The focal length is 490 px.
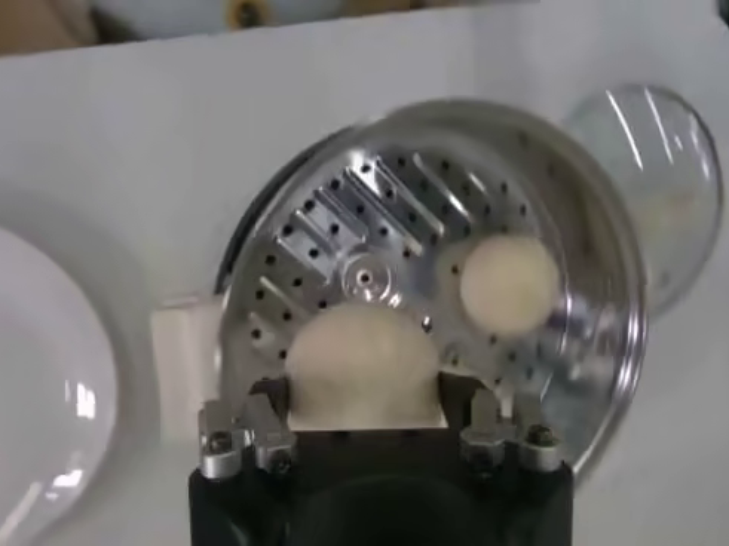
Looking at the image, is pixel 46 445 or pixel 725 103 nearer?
pixel 46 445

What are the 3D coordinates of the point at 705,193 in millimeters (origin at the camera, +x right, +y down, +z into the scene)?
(443, -103, 641)

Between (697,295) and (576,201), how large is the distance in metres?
0.442

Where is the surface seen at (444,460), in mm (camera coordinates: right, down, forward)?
(25, 58, 150)

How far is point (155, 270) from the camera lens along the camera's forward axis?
450 mm

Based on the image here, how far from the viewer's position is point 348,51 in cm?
47.8

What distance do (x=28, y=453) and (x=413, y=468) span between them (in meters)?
0.438

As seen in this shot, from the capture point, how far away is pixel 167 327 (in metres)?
0.275

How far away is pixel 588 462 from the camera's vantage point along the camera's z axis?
0.348 metres

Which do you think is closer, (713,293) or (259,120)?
(259,120)

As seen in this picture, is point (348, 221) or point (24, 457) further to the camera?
point (24, 457)

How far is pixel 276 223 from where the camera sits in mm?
333

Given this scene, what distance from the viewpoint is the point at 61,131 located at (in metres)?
0.411

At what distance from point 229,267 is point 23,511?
0.330 meters

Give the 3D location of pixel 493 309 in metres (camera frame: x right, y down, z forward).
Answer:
(0.095, 0.027, 0.364)

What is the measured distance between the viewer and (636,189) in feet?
1.981

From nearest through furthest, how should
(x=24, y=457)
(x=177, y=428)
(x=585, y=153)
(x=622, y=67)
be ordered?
(x=177, y=428)
(x=585, y=153)
(x=24, y=457)
(x=622, y=67)

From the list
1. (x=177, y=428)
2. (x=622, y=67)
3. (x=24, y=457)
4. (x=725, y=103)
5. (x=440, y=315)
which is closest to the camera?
(x=177, y=428)

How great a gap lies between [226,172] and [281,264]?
166 millimetres

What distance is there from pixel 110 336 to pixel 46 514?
16.8 cm

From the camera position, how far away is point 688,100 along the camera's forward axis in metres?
0.617

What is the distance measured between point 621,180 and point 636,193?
1.15 inches

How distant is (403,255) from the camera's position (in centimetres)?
36.7
